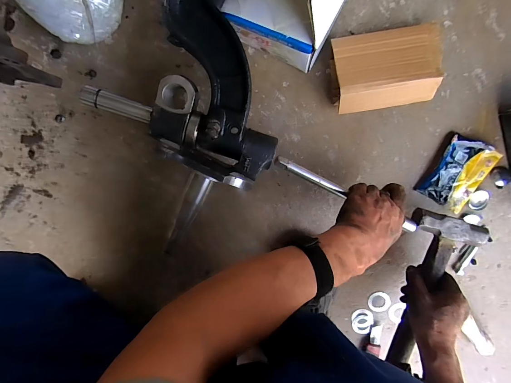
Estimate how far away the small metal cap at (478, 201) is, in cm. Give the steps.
Opposite edges: (468, 200), (489, 200)
Physical size ≈ 3.5 cm
Size in the image = 489 - 468 = 21 px
Focal length ≈ 260 px
Depth = focal length · physical size / size in the image = 260 · 3.5 / 21 = 43.3 cm
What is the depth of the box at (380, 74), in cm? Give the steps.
Opposite edges: (336, 76), (442, 59)
Physical size ≈ 16.9 cm
Size in the image = √((442 - 336)² + (76 - 59)²) = 107 px
Depth = focal length · physical size / size in the image = 260 · 16.9 / 107 = 41.1 cm
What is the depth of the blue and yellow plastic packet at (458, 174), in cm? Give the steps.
Opposite edges: (481, 140), (437, 203)
Physical size ≈ 13.0 cm
Size in the image = √((481 - 437)² + (203 - 140)²) = 77 px
Depth = focal length · physical size / size in the image = 260 · 13.0 / 77 = 43.9 cm
